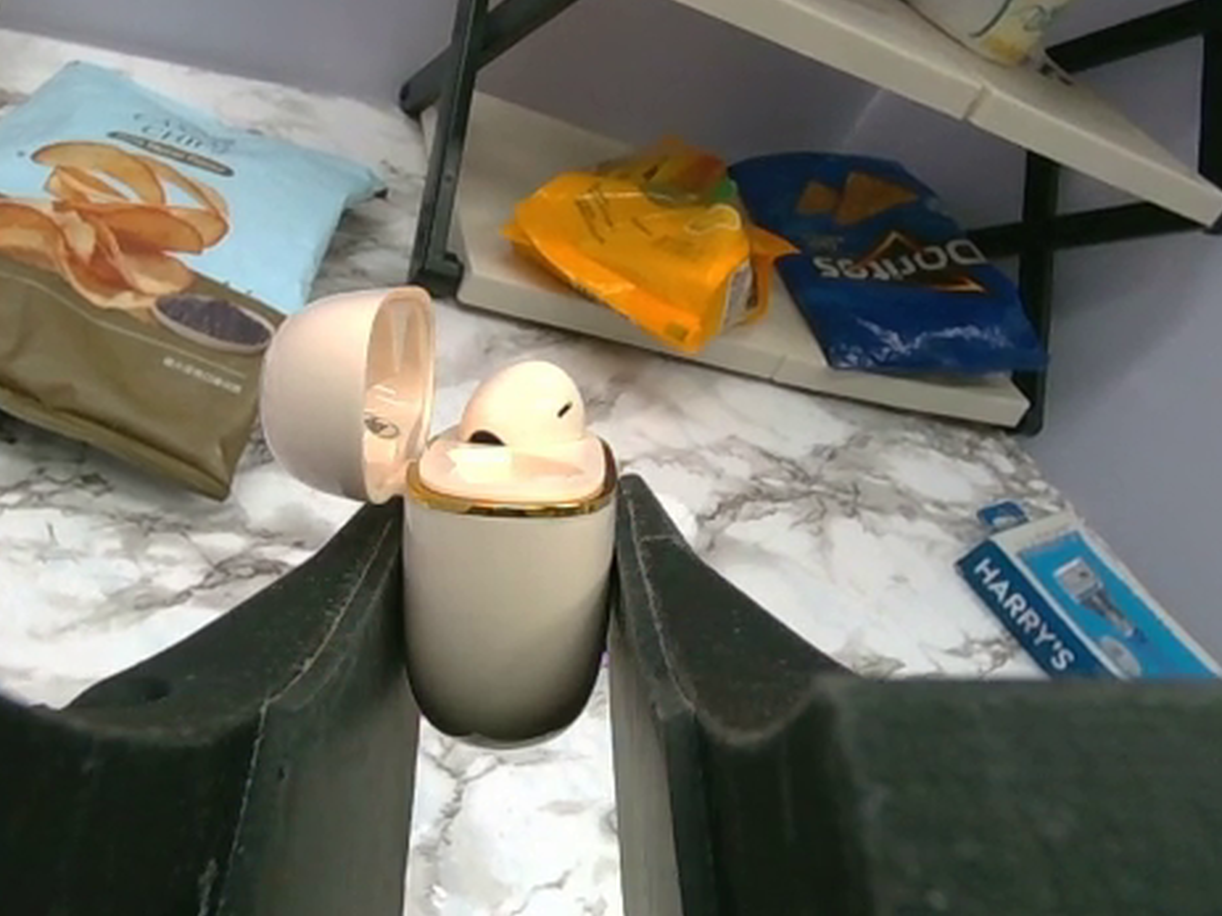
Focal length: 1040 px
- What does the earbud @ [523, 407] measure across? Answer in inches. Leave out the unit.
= 0.6
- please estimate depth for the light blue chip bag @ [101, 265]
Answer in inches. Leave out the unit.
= 17.5
